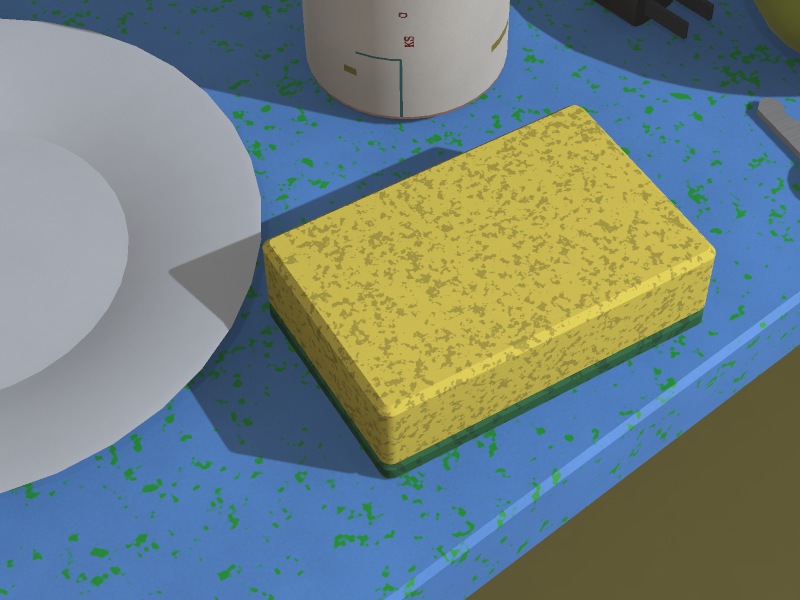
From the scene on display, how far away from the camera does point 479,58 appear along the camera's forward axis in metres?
0.519

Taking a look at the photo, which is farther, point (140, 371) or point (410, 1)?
point (410, 1)

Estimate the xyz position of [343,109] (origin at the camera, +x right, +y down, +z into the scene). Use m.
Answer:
(-0.018, -0.061, 0.536)

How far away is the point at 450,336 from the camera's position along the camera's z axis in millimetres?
437

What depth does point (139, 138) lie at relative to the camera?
51.4cm

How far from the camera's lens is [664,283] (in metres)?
0.451

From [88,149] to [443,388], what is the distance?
15.7 cm

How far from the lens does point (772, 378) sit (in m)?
1.576

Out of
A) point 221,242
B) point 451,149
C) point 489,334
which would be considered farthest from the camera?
point 451,149

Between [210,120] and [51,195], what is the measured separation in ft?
0.176

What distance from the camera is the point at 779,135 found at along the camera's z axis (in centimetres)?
52.4

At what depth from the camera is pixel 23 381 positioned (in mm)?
464

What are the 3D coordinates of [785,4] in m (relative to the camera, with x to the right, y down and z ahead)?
(0.118, -0.090, 0.510)

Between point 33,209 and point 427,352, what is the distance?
0.144 m

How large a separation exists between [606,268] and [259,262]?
108 mm

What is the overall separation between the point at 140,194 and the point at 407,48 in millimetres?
92

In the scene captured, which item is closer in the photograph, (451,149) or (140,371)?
(140,371)

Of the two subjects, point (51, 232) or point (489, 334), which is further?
point (51, 232)

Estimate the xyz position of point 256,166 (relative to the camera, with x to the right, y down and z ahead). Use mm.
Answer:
(-45, -42, 520)

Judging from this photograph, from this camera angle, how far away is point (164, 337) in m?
0.464

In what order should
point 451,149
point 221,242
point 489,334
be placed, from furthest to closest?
1. point 451,149
2. point 221,242
3. point 489,334

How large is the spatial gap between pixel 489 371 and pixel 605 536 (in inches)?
41.97

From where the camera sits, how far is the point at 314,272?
451 millimetres
